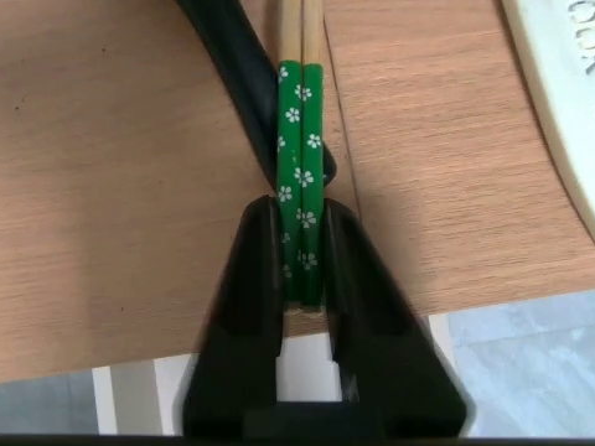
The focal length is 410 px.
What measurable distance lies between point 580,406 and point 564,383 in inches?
2.42

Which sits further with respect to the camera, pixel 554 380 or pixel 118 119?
pixel 554 380

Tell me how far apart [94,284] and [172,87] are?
8.4 centimetres

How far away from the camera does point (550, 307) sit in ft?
3.22

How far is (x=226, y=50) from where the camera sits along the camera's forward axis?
0.15 m

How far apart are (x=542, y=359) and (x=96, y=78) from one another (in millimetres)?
1104

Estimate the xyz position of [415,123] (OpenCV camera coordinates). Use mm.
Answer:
(45, -39, 161)

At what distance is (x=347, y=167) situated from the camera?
161mm

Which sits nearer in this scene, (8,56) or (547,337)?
(8,56)

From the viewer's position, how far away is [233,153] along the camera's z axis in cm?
16.1

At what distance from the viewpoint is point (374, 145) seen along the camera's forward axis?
6.37 inches

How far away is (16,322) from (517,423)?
1.09 meters

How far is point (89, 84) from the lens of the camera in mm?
151

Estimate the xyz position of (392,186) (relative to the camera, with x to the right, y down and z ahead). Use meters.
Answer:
(0.036, -0.014, 0.160)

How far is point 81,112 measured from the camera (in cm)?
15.2

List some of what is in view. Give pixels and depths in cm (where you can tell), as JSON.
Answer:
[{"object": "black handle", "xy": [233, 74], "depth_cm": 14.7}, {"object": "white utensil", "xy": [591, 124]}, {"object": "chopsticks", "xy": [300, 148]}]

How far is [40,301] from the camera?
0.498 ft
